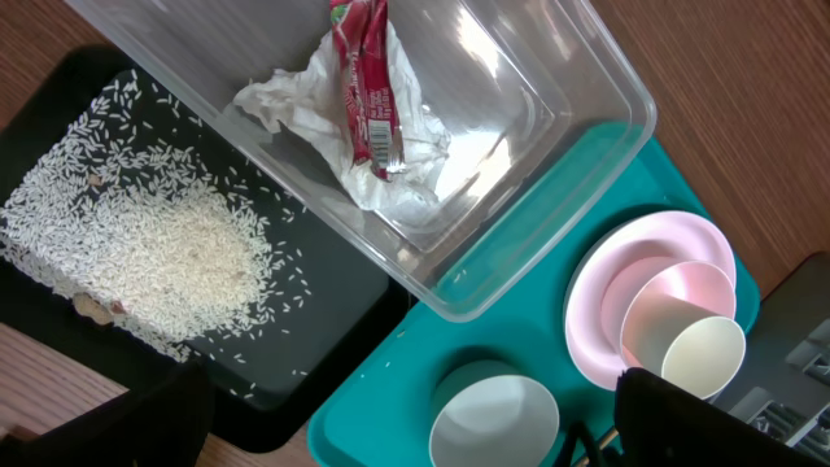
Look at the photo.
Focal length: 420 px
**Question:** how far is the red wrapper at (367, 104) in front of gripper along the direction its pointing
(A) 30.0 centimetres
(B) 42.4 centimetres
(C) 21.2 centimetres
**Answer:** C

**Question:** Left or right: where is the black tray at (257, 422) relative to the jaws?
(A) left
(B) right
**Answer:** A

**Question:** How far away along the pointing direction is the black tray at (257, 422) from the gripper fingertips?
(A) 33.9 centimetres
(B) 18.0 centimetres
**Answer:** B

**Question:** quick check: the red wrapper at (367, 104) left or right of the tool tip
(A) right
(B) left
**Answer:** B

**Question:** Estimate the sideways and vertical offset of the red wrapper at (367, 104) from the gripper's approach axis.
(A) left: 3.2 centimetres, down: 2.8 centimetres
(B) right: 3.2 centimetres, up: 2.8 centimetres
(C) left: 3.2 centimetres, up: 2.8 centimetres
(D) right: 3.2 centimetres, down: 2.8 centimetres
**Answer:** C

